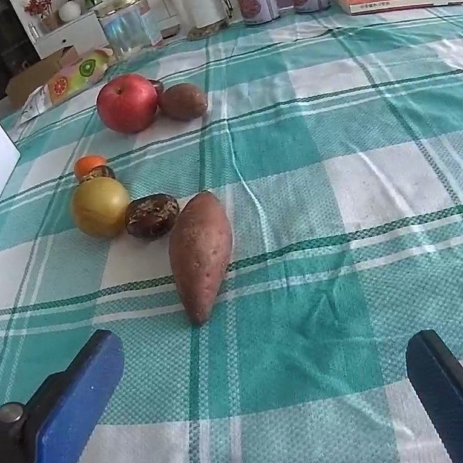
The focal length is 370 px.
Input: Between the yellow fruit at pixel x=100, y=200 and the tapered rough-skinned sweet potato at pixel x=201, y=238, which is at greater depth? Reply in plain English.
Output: Depth comparison of the yellow fruit at pixel x=100, y=200 and the tapered rough-skinned sweet potato at pixel x=201, y=238: the farther is the yellow fruit.
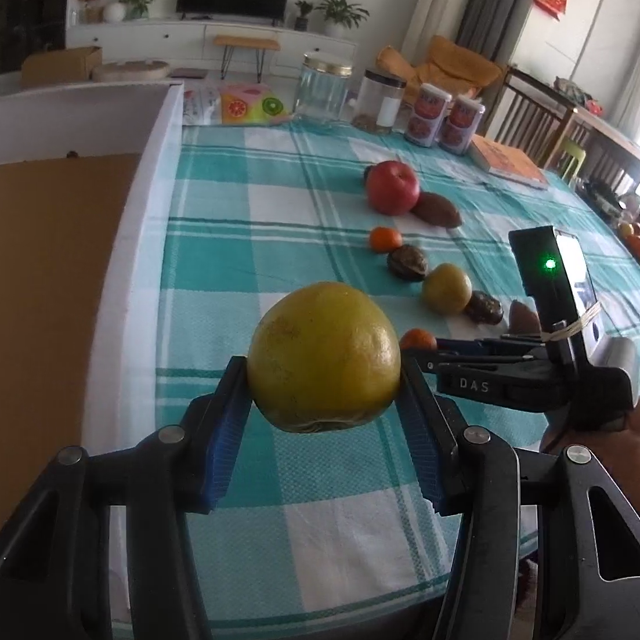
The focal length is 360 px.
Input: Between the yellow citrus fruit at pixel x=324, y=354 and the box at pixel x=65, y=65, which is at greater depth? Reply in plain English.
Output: Depth comparison of the yellow citrus fruit at pixel x=324, y=354 and the box at pixel x=65, y=65: the farther is the box.
